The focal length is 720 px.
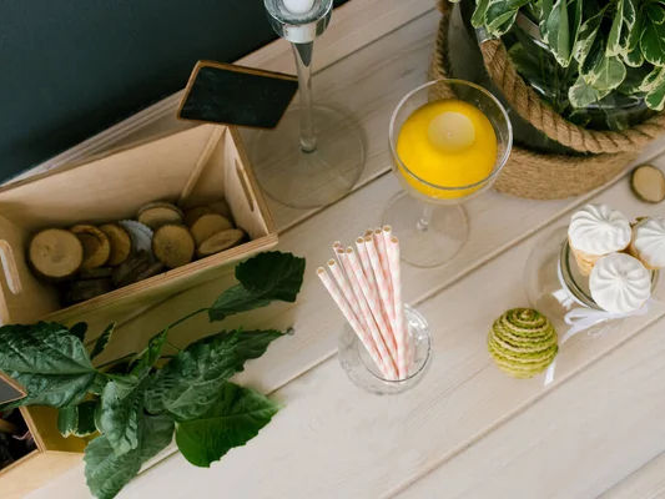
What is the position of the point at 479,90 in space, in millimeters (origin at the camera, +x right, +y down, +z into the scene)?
(163, -176, 800)

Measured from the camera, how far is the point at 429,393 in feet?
2.92

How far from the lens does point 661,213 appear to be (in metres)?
0.96

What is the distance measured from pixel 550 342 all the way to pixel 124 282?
52 centimetres

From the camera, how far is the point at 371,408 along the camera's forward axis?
886mm

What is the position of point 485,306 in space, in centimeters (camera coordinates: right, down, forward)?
(20, 7, 93)

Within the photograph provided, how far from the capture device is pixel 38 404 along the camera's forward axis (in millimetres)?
720

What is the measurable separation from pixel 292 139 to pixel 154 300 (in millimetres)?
289

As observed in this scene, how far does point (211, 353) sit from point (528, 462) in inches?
16.2

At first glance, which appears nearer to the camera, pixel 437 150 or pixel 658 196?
pixel 437 150

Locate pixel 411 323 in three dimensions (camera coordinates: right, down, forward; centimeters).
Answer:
(10, 9, 88)

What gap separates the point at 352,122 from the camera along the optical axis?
100 cm

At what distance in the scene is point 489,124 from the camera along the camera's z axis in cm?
79

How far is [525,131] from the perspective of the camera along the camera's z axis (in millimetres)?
849

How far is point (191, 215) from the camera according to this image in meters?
0.96

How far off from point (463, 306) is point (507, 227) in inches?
4.9

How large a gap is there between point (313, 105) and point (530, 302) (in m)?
0.40

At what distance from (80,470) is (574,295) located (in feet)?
2.03

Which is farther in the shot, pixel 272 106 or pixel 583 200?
pixel 583 200

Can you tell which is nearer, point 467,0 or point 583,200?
point 467,0

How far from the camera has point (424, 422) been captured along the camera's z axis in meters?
0.88
